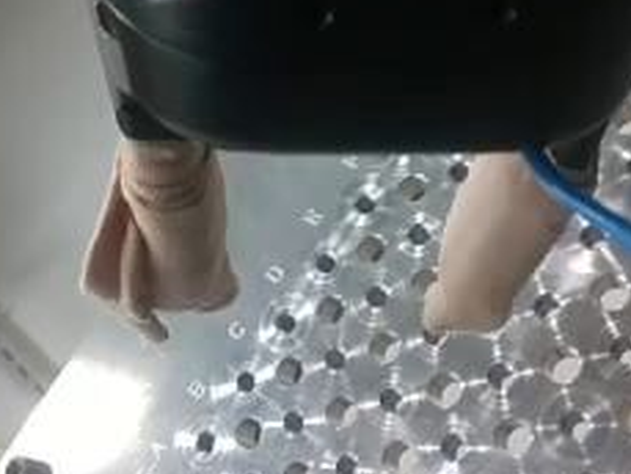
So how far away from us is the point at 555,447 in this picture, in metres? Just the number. 0.191
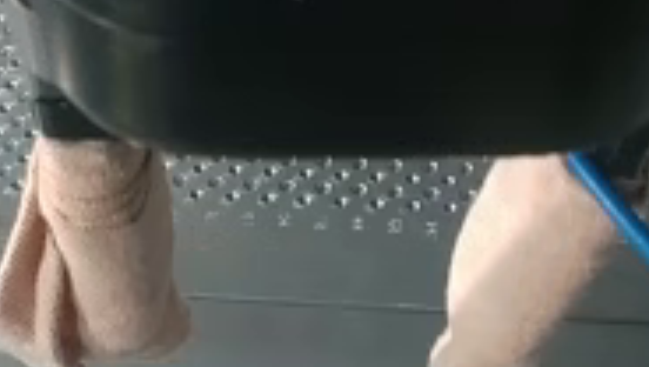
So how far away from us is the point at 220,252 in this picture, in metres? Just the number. 0.561
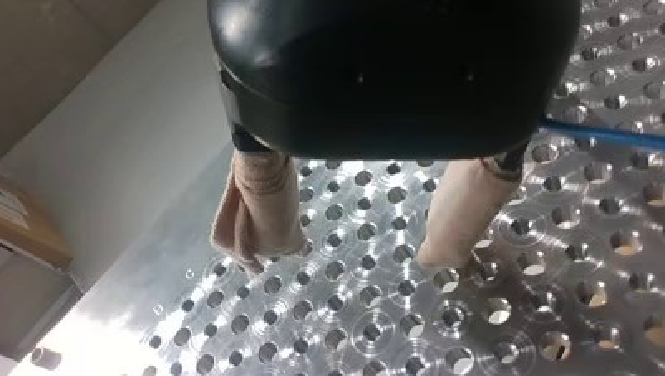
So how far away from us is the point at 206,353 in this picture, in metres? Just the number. 0.202
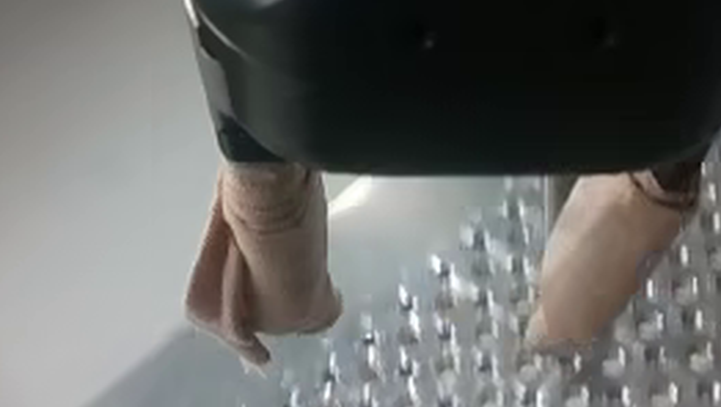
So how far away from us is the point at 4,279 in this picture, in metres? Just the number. 1.307
